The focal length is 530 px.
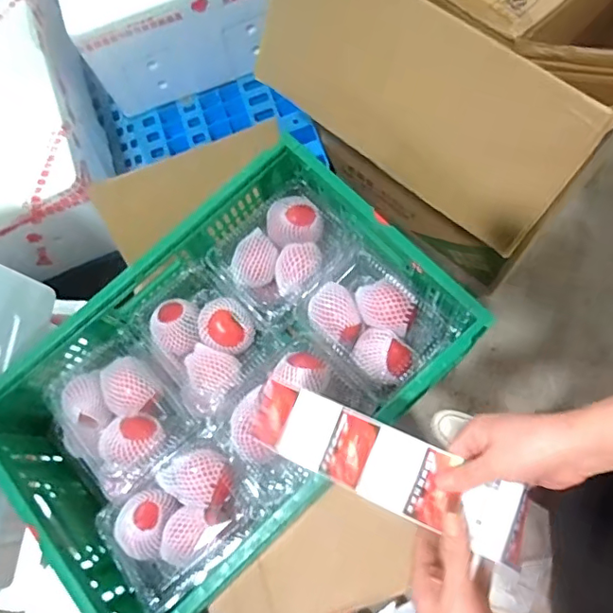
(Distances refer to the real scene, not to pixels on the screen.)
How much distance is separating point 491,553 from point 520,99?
535mm

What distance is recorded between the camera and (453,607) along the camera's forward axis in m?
0.371

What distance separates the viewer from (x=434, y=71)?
0.702 m

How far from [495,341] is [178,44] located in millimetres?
1013

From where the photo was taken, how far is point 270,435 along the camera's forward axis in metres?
0.505

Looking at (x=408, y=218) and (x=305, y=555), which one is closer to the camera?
(x=305, y=555)

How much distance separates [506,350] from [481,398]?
5.64 inches

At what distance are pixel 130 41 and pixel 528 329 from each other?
3.709ft

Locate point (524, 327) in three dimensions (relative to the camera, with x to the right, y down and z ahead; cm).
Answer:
(53.4, 5.2, 129.5)

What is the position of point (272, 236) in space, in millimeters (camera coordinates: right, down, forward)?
(-50, -106, 795)

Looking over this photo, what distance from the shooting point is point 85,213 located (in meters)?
1.077

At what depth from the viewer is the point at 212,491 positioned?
699 millimetres

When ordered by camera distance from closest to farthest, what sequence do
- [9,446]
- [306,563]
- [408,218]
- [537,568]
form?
[9,446] → [306,563] → [537,568] → [408,218]

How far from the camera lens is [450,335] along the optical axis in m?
0.748

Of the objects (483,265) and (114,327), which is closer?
(114,327)

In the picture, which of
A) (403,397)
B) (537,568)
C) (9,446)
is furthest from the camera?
(537,568)

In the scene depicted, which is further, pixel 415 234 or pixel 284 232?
pixel 415 234

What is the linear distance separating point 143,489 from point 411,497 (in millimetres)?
418

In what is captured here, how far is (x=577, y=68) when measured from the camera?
2.414 feet

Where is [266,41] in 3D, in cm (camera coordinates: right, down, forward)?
(-6.8, -45.0, 89.8)

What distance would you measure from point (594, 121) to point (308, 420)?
0.503 meters

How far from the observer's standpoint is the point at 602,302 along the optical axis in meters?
1.317

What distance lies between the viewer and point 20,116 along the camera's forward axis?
103.8 centimetres
